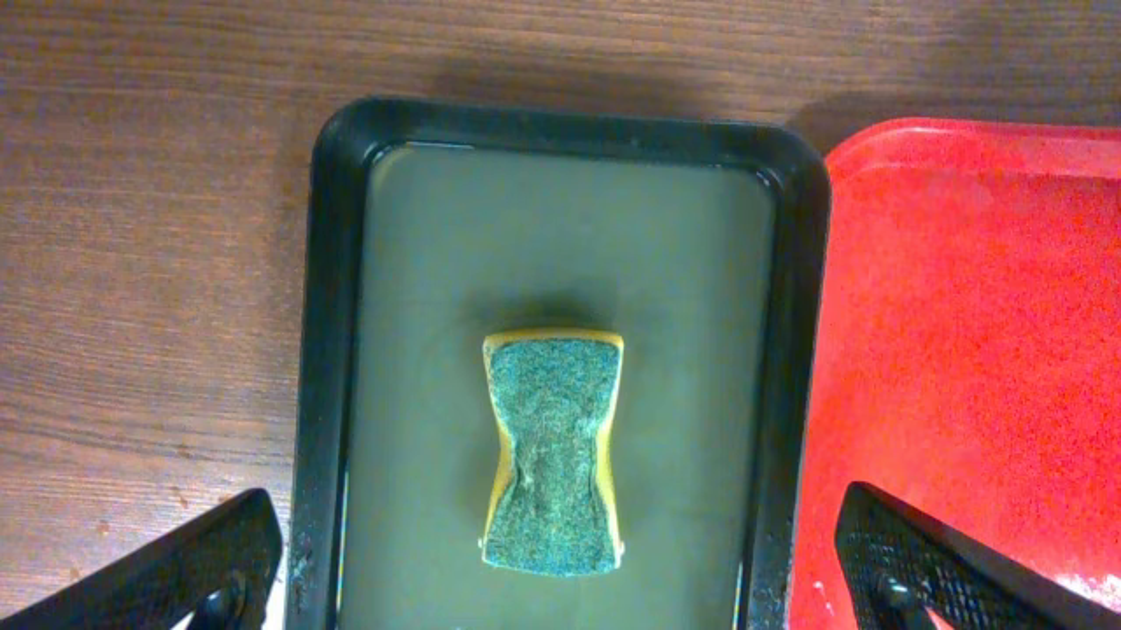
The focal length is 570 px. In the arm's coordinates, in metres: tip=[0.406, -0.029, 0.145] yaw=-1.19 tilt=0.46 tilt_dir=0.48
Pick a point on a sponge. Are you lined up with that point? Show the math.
Sponge: at (554, 366)
Where the gripper would land: (575, 404)
Offset right in the picture ≈ -0.008 m
Offset up in the picture ≈ 0.014 m
Picture right, in the arm's axes = (cos(yaw), sin(yaw)) = (cos(-1.19), sin(-1.19)) = (0.372, -0.928)
Picture up, in the arm's axes = (-sin(yaw), cos(yaw)) = (0.928, 0.372)
Move = offset right * picture right + offset up * picture up = -0.008 * (0.372, -0.928) + 0.014 * (0.928, 0.372) = (0.010, 0.013) m
New position = tip + move = (0.406, -0.029) + (0.010, 0.013) = (0.416, -0.016) m
Distance to move = sqrt(0.010^2 + 0.013^2) = 0.016 m
Lined up (within 0.02 m)? 0.016 < 0.02, so yes
